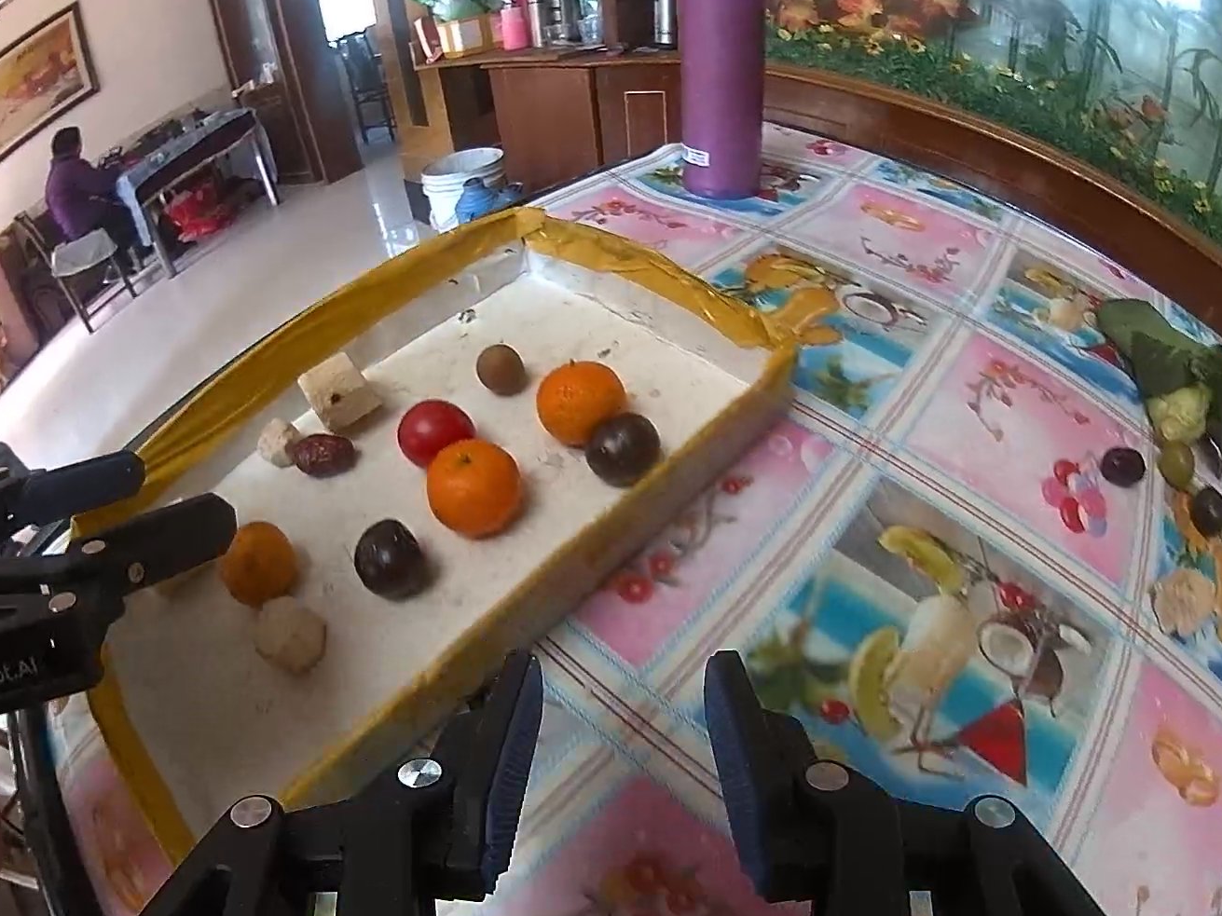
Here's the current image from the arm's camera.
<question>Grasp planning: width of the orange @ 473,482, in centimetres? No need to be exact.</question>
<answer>4 centimetres wide.</answer>
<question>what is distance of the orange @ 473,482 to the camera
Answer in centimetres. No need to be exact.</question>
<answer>19 centimetres from the camera.</answer>
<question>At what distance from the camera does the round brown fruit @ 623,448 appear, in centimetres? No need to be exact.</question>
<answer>The camera is 21 centimetres from the round brown fruit @ 623,448.</answer>
